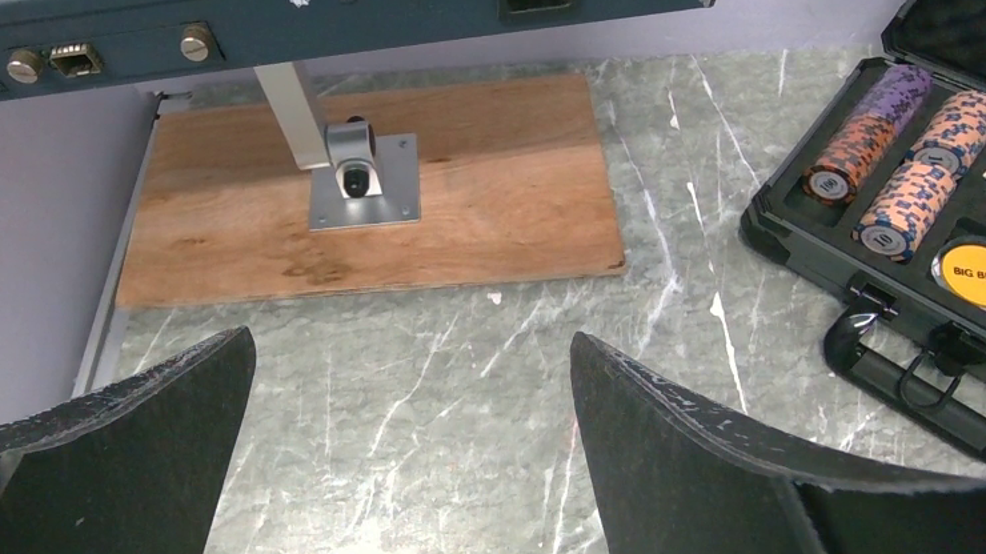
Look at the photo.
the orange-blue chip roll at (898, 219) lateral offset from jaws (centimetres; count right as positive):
+34
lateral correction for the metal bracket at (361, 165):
left
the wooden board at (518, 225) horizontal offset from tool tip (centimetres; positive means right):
+8
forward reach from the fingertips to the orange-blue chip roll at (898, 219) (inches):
8
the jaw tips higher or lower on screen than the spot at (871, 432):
higher
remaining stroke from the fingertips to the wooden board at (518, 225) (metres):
0.27
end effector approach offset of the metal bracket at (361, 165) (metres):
0.29
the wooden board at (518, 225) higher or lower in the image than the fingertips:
higher
